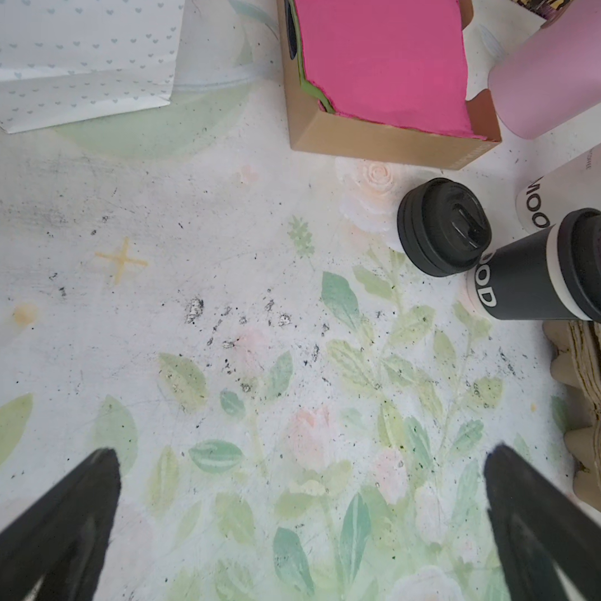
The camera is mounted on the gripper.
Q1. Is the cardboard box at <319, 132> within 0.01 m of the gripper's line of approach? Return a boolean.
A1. False

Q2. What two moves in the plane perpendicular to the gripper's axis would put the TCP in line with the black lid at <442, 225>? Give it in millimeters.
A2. It's 124 mm to the right and 42 mm down in the gripper's frame.

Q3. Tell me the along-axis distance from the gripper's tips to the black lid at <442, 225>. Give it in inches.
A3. 10.1 in from the fingertips.

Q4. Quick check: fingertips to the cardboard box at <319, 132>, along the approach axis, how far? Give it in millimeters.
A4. Approximately 264 mm.

